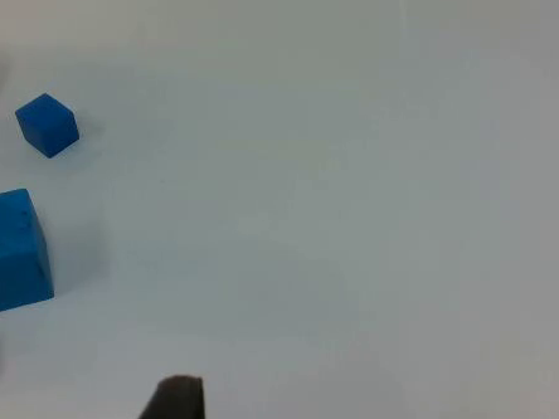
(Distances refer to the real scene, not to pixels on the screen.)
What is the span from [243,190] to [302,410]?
166 mm

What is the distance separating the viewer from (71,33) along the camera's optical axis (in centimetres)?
63.6

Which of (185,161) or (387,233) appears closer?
(387,233)

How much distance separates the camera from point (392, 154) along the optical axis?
0.55 metres

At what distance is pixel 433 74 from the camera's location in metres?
0.61

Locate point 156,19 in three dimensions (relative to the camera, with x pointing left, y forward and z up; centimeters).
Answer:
(10.4, 65.0, 16.1)

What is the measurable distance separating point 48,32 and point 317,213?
294mm

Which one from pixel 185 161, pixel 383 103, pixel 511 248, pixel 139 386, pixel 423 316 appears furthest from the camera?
pixel 383 103

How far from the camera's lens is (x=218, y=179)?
1.735 ft

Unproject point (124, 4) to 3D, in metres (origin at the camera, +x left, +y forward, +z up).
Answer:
(0.135, 0.663, 0.178)

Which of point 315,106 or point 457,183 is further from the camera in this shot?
point 315,106

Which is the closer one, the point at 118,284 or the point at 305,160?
the point at 118,284

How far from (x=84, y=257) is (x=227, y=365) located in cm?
12.1

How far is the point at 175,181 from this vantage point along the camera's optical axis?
1.730 ft

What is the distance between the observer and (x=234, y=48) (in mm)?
626

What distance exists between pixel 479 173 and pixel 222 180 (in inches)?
6.93

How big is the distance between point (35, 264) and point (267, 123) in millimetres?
210

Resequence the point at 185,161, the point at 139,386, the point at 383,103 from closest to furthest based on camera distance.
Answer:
the point at 139,386
the point at 185,161
the point at 383,103

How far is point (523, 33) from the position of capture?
0.64 m

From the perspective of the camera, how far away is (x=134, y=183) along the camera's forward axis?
0.53 metres

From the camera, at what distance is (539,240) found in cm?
49.9

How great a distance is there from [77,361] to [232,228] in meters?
0.13

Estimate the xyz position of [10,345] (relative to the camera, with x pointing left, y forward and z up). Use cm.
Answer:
(15.6, 43.9, -7.9)
